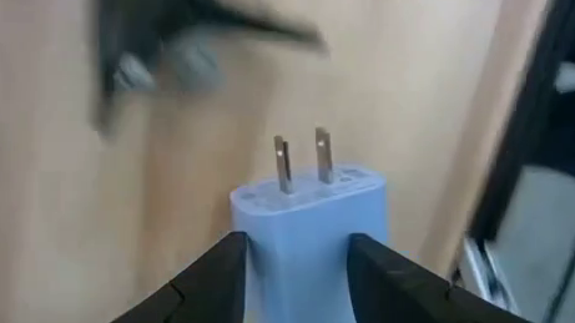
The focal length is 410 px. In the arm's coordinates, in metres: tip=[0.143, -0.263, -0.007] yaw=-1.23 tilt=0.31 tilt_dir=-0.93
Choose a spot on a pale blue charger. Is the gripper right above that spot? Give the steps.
Pale blue charger: pixel (309, 251)
Spot straight below the gripper: (297, 250)
Gap right in the picture ~ -0.002 m
Gap up in the picture ~ 0.006 m
Picture right, in the arm's axes = (cos(yaw), sin(yaw)) = (cos(-1.23), sin(-1.23)) = (0.334, -0.942)
Picture up, in the arm's axes = (-sin(yaw), cos(yaw)) = (0.942, 0.334)
Move = gap right * picture right + gap up * picture up = -0.002 * (0.334, -0.942) + 0.006 * (0.942, 0.334) = (0.005, 0.004) m
Target = tip + move = (0.143, -0.263) + (0.005, 0.004) = (0.148, -0.259) m
Length of the move = sqrt(0.005**2 + 0.004**2) = 0.006 m
Lined up (within 0.02 m)? 0.006 < 0.02, so yes
